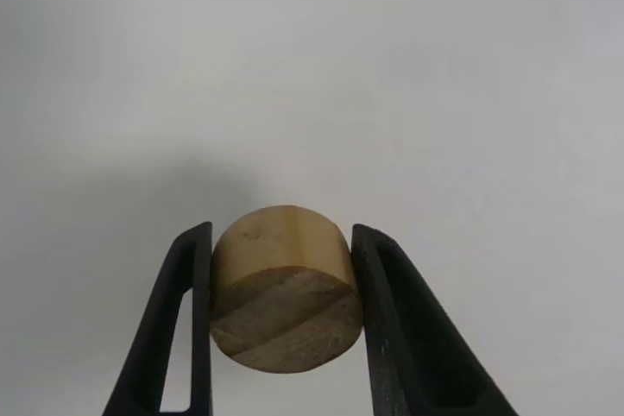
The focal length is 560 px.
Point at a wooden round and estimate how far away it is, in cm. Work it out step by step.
Pixel: (285, 298)
Edges: (286, 205), (286, 372)
Size in the image = 372 - 205 = 167 px
Actual size ≈ 3.8 cm
Depth = focal length * actual size / size in the image = 560 * 3.8 / 167 = 12.7 cm
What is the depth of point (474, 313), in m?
0.179
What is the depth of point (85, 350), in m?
0.200
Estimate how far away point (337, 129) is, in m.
0.166
